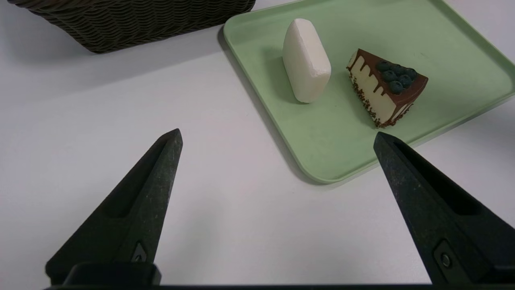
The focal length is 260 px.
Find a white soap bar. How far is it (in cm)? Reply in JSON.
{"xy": [304, 56], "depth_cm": 28.1}
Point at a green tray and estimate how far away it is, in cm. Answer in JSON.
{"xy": [412, 31], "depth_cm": 40.8}
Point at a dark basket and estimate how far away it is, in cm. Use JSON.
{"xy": [111, 25], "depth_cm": 28.8}
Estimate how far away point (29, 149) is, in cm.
26.4
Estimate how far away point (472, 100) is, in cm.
35.6
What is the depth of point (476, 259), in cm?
6.5
